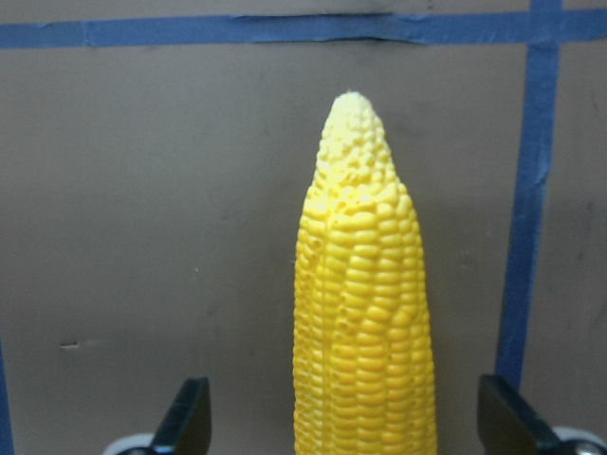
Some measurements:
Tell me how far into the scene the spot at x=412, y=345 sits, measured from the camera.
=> 13.6 cm
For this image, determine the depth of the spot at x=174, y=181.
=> 18.3 cm
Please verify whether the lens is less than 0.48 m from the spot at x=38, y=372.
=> yes
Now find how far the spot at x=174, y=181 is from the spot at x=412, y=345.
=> 11.4 cm
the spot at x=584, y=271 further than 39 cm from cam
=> no
